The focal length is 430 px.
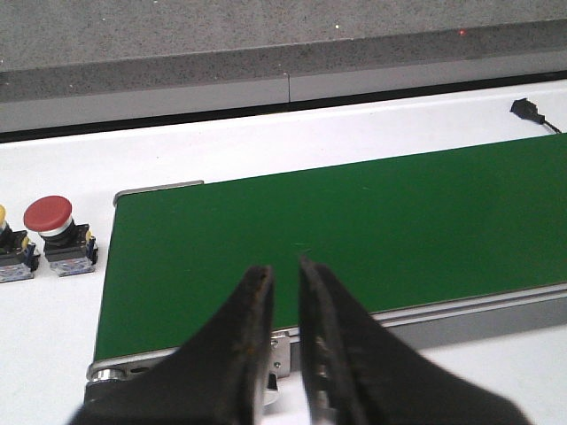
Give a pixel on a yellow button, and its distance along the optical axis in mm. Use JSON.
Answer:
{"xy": [7, 249], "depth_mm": 382}

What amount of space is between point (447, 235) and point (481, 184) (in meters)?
0.069

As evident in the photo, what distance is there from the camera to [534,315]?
330 millimetres

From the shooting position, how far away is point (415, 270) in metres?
0.320

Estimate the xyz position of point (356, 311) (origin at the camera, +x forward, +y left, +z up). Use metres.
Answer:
(0.089, -0.015, -0.024)

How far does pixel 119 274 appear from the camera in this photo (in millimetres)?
329

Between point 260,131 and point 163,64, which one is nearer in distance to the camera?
point 163,64

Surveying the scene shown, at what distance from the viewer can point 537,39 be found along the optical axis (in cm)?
55.0

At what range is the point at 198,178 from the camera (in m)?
0.494

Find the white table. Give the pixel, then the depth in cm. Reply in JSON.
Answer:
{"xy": [53, 328], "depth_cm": 37.3}

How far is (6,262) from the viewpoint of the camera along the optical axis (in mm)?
387

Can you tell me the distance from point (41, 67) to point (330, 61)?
13.00 inches

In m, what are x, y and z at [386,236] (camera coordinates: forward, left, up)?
(0.342, -0.081, -0.035)

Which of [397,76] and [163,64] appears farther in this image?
[397,76]

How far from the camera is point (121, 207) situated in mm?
375

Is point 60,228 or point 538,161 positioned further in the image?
point 538,161

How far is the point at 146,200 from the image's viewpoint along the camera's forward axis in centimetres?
37.9

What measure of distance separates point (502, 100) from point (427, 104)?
0.319 feet

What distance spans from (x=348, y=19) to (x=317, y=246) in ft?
1.097
